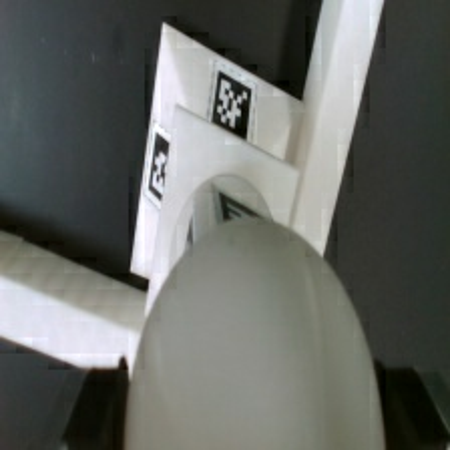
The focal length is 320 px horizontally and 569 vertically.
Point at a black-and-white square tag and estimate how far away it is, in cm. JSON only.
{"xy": [232, 109], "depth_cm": 17.4}
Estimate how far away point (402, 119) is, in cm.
20.3
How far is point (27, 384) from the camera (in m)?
0.21
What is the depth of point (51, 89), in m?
0.18
